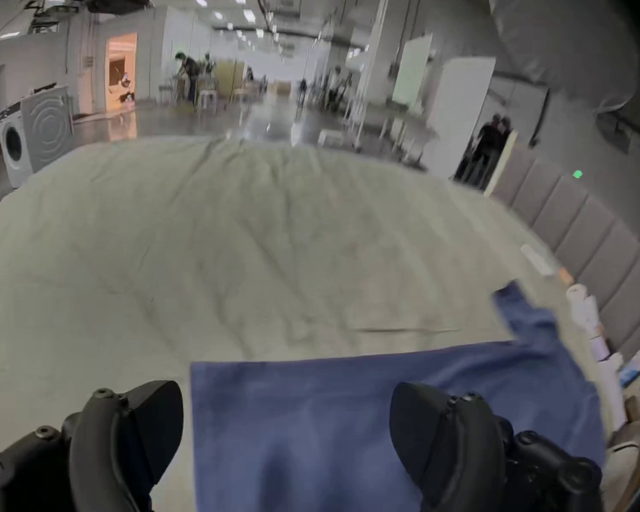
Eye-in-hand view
Calculate the distance from the spot at pixel column 255, row 478 to the spot at pixel column 310, row 228.
A) 0.34 meters
B) 0.67 meters
-> A
How far into the scene is the spot at pixel column 143, row 236, counting from the camera?
A) 0.03 meters
B) 0.28 meters
C) 0.14 meters
D) 0.07 meters
-> B
Where along the depth axis is the spot at pixel column 379, row 75, counting from the camera?
A) 2.56 meters
B) 8.30 meters
C) 4.61 meters
-> C
Please tell me the depth of the spot at pixel column 314, row 311 as seen from the camera.
A) 0.26 meters
B) 0.18 meters
-> A
